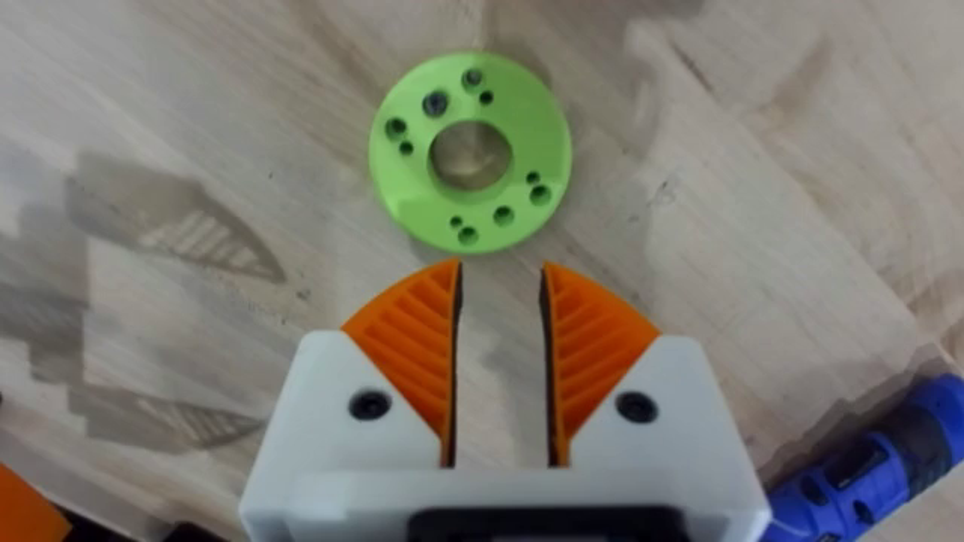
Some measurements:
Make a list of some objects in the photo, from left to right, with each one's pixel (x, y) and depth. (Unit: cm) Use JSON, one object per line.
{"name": "green ring disc", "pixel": [437, 94], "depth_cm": 22.6}
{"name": "blue power tool", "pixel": [841, 496], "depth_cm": 31.5}

